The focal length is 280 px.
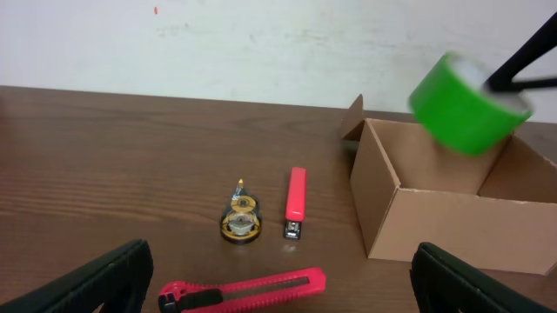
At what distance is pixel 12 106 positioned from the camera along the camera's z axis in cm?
50.8

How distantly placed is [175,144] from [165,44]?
225 millimetres

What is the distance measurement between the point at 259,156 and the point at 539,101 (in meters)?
0.64

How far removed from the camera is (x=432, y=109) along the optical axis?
10.17 inches

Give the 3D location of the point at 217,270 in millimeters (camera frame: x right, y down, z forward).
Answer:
(-62, 110, 271)

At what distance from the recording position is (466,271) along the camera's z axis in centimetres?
7.3

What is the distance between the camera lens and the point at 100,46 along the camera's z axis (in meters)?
0.54

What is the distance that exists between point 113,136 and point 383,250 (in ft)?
1.42

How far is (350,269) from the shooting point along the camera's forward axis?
28.5cm

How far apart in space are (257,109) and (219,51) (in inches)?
5.21

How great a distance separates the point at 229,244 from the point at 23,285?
0.589ft

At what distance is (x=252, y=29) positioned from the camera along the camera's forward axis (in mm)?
530

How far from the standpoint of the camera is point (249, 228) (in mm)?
303

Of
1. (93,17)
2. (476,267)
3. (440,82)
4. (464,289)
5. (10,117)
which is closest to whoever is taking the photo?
(464,289)

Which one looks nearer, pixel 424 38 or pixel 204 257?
pixel 204 257

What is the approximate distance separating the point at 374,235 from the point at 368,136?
0.12m

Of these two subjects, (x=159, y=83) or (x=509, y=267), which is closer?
(x=509, y=267)

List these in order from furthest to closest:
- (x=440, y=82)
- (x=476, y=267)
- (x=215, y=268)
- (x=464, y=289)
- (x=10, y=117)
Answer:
1. (x=10, y=117)
2. (x=476, y=267)
3. (x=215, y=268)
4. (x=440, y=82)
5. (x=464, y=289)

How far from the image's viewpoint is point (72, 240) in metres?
0.29

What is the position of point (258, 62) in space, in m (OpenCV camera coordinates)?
(-0.044, -0.190, 0.563)

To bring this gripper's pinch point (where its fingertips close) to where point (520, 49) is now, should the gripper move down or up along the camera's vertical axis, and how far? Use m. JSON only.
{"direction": "up", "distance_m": 0.128}

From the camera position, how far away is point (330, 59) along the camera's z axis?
1.844ft

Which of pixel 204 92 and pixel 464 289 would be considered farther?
pixel 204 92

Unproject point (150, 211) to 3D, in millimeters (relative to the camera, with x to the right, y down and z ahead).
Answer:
(-152, 63, 327)

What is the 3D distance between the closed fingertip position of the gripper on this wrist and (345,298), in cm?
20.0

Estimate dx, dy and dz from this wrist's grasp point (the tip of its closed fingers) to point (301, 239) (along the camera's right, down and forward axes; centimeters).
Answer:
(2.4, 5.7, 21.7)

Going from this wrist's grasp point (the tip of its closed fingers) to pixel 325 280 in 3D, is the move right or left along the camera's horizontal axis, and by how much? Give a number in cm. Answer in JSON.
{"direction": "right", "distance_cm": 4.2}
